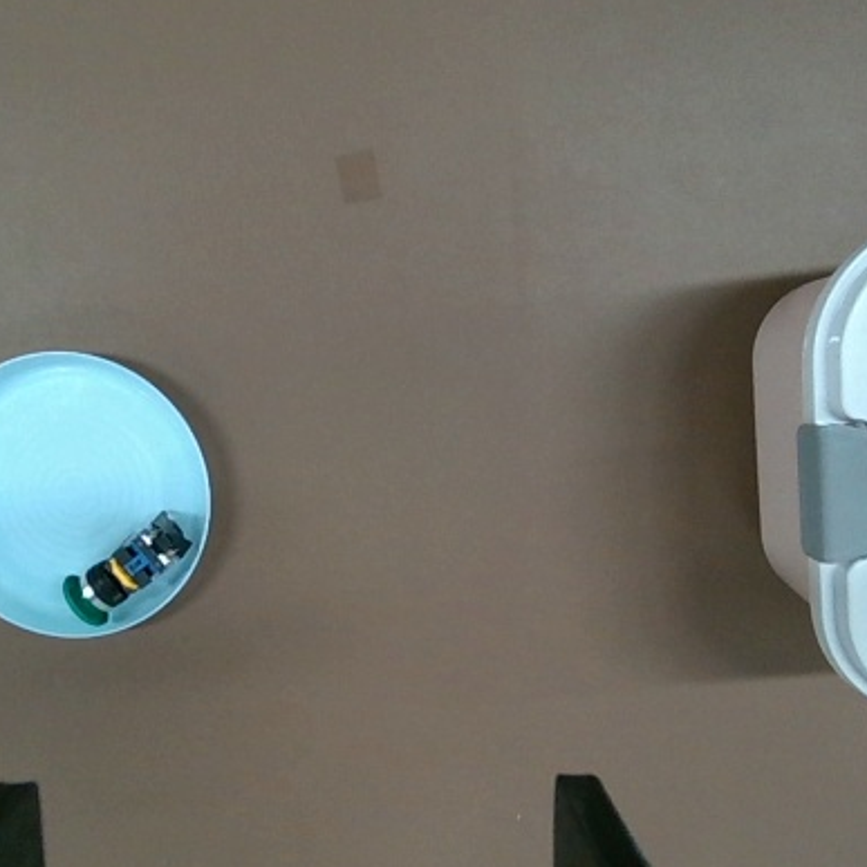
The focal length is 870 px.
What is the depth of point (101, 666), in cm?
58.3
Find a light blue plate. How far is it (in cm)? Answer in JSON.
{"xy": [61, 453], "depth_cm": 56.1}
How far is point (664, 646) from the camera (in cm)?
56.2
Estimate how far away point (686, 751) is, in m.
0.572
